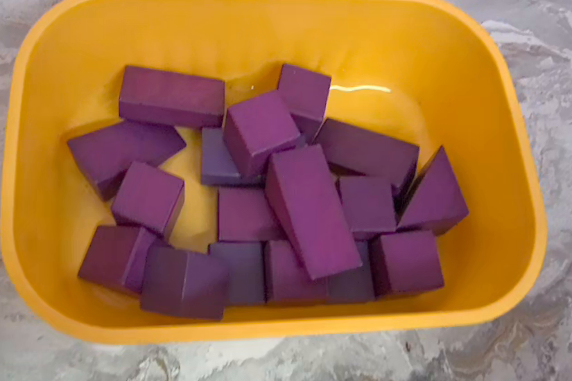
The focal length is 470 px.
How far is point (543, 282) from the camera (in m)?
0.281
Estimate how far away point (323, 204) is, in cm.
23.8
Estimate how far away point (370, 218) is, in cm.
24.7
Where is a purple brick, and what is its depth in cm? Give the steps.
Location: (299, 186)
Endpoints: (288, 151), (329, 275)
Size in pixels = √((329 − 288)² + (275 − 151)²) = 131 px
Physical size ≈ 6.3 cm
Distance = focal length × physical size ÷ size in pixels = 470 × 6.3 ÷ 131 = 22.6 cm
